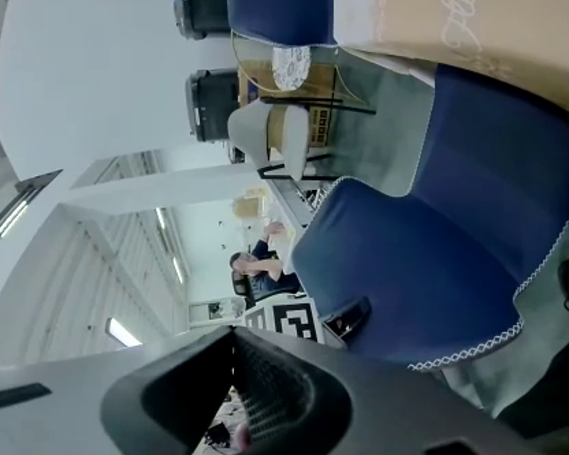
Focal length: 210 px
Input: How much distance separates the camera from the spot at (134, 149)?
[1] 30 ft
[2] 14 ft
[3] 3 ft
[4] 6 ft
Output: 4
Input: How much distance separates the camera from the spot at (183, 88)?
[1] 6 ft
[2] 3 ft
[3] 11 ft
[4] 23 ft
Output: 1
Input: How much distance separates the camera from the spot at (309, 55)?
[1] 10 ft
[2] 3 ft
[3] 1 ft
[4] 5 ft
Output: 2
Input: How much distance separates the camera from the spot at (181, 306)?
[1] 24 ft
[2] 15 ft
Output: 2
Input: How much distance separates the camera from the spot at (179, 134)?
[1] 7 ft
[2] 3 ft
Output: 1
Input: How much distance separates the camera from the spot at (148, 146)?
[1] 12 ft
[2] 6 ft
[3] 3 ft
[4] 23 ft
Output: 2
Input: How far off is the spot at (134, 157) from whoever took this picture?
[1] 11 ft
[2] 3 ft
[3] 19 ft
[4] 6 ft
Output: 1
